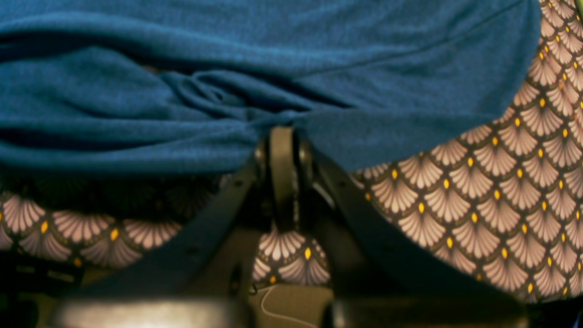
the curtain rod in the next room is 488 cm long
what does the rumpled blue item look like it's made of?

soft fabric

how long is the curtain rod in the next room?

488 cm

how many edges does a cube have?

12 edges

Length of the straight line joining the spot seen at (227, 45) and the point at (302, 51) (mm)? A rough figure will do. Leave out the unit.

49

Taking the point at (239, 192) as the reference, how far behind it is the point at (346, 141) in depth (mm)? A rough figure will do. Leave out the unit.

68

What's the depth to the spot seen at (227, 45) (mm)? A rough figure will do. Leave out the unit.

158

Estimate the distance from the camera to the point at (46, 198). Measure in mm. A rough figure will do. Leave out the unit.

145

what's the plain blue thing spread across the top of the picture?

a piece of cloth

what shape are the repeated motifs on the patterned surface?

they're shaped like little fans or scallop shells.

